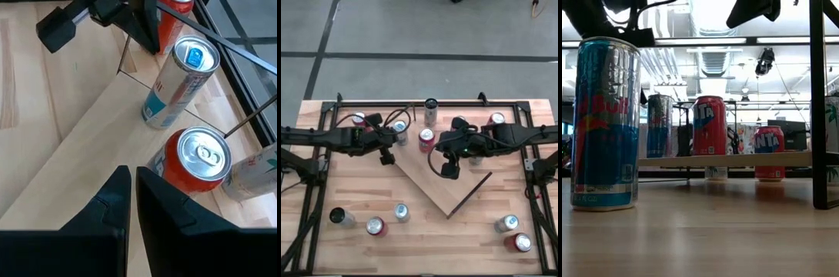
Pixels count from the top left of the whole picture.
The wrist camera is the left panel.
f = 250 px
(1) Depth-wise, which is further back, the orange can at (196, 157) or the point at (164, 86)?
(A) the orange can at (196, 157)
(B) the point at (164, 86)
Solution: (B)
(2) How far is the point at (267, 127) to the orange can at (196, 157)?
(A) 299 millimeters
(B) 78 millimeters
(C) 152 millimeters
(D) 586 millimeters
Solution: (A)
(3) distance camera the point at (255, 113)
(A) 598 millimeters
(B) 1021 millimeters
(C) 206 millimeters
(D) 351 millimeters
Solution: (D)
(4) Give me the range from the camera to the point at (267, 127).
(A) 285 millimeters
(B) 171 millimeters
(C) 476 millimeters
(D) 796 millimeters
Solution: (C)
(5) Work out which of the point at (124, 67) and the point at (104, 25) is closer to the camera.
(A) the point at (104, 25)
(B) the point at (124, 67)
Solution: (A)
